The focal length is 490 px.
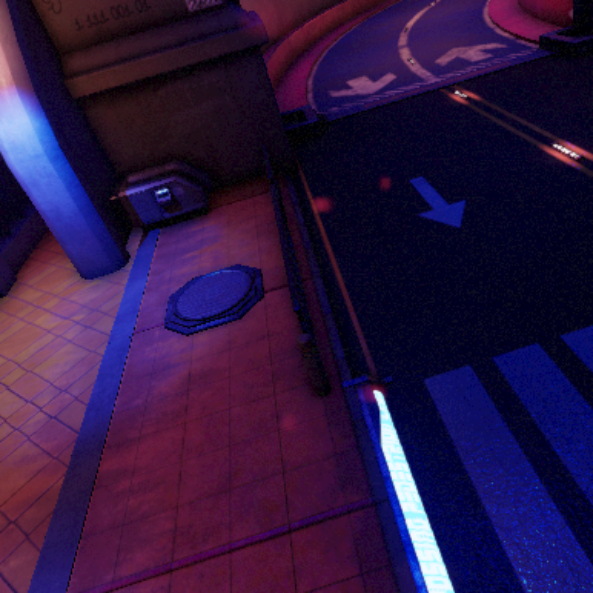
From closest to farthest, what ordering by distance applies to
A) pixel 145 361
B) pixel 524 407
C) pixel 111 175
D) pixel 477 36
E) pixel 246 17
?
pixel 524 407
pixel 145 361
pixel 246 17
pixel 111 175
pixel 477 36

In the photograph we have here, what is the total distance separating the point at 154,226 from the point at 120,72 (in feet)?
13.0

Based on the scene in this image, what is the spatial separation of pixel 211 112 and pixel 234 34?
2.18 m

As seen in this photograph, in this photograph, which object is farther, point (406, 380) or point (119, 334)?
point (119, 334)

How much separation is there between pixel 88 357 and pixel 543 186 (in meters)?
10.1

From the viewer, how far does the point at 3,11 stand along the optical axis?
34.9 feet

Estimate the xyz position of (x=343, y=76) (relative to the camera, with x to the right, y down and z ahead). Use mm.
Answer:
(2390, -10835, 23710)

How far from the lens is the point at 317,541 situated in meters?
5.51

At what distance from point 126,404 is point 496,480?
5798 mm

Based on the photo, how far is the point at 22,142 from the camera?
10754 mm

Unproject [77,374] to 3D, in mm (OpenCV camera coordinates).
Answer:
(-3941, 1399, 9484)

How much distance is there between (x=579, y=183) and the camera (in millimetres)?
10043

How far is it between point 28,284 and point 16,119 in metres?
4.45

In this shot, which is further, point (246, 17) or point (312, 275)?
point (246, 17)

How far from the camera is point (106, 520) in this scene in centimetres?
666

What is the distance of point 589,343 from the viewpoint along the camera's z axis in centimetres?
668

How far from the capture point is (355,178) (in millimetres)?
13503

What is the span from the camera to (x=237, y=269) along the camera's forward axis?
10.6 metres

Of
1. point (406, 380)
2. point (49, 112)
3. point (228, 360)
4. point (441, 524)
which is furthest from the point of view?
point (49, 112)

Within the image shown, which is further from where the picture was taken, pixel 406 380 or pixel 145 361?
pixel 145 361

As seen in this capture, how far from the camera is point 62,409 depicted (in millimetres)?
8775

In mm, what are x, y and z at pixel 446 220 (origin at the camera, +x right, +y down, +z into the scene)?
(3305, -1675, 10417)

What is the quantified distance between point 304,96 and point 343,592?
20.8 metres
